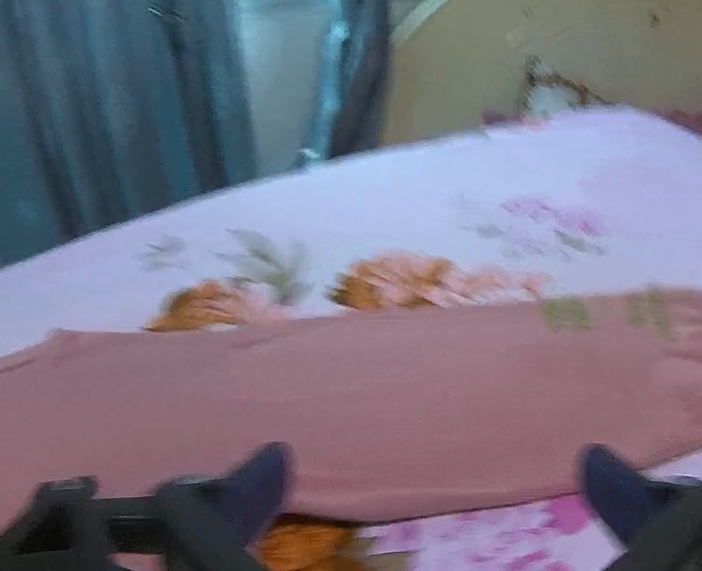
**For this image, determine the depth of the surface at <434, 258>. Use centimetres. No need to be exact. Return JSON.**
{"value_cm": 45}

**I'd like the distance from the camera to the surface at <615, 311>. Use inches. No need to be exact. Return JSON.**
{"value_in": 14}

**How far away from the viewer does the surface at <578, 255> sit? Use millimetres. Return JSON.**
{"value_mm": 426}

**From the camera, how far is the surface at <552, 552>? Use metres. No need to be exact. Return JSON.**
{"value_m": 0.22}

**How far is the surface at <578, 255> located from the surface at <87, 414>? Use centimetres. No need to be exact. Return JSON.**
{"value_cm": 40}

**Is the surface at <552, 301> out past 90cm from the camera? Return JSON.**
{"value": false}

